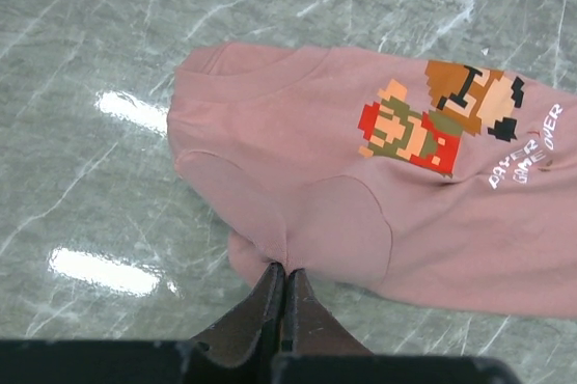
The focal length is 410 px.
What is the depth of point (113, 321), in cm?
34.8
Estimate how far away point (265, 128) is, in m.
0.34
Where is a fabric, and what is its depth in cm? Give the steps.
Position in the image: (435, 184)
Endpoints: (392, 298), (423, 61)
Apparent size = sqrt((423 - 392)^2 + (298 - 61)^2) = 239 px
Actual size: about 23.0 cm
Depth = focal length * actual size / apparent size = 410 * 23.0 / 239 = 39.5 cm
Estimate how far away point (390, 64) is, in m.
0.38
